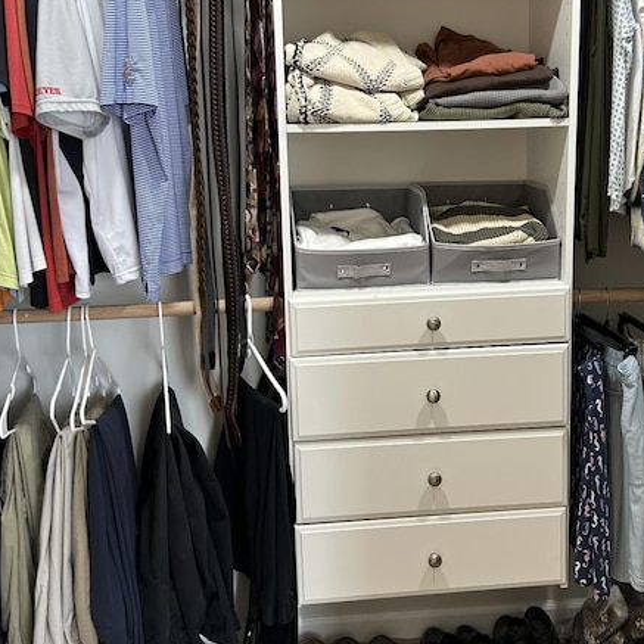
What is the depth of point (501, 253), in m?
2.010
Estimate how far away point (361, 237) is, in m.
1.966
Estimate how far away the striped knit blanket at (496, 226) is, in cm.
208.8
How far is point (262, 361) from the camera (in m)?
1.981
